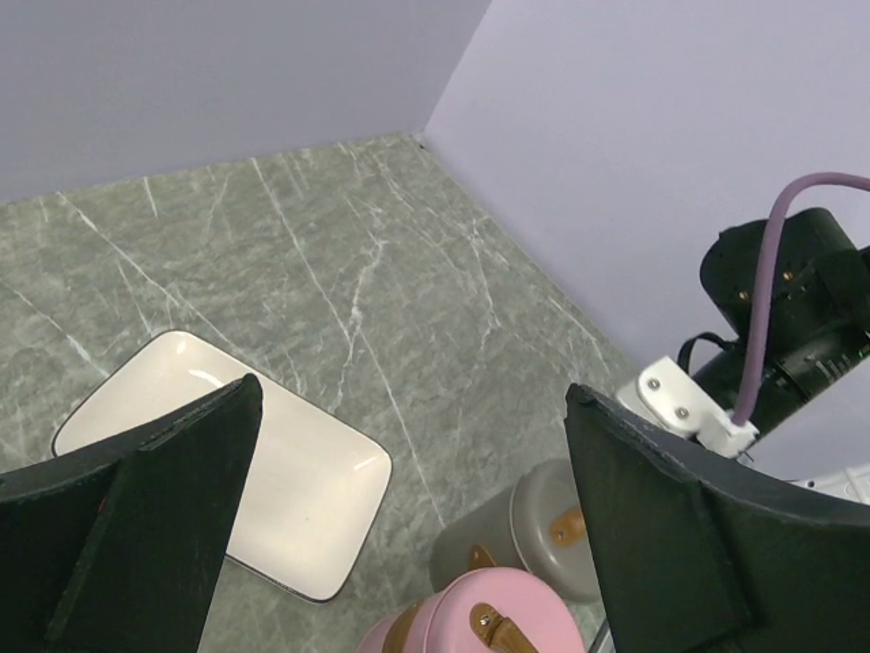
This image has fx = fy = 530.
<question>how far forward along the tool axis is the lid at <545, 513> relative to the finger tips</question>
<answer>approximately 66 mm</answer>
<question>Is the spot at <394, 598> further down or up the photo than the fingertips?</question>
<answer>down</answer>
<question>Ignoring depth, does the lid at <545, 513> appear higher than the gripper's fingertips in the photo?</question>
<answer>no</answer>
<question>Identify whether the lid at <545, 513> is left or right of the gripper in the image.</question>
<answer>right</answer>
